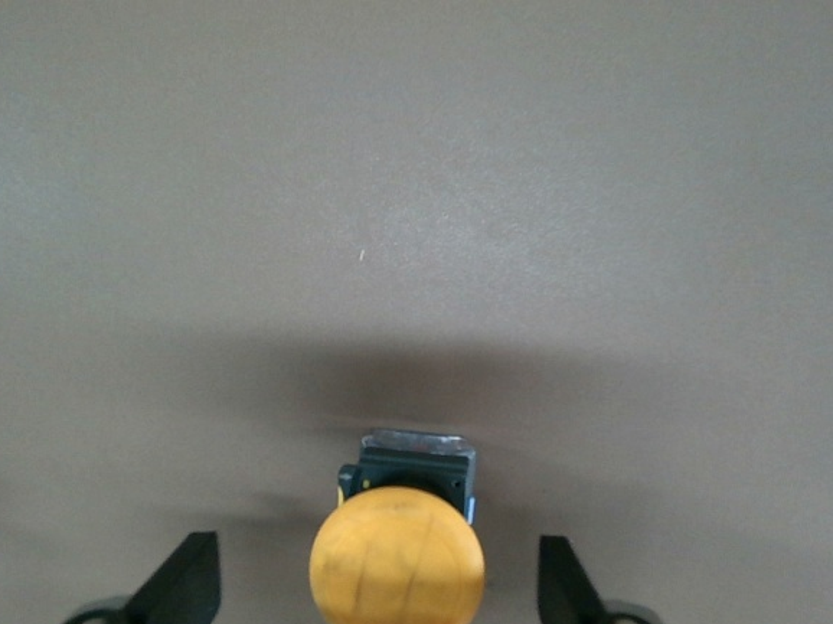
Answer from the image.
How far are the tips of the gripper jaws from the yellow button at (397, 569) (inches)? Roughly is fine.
about 2 inches
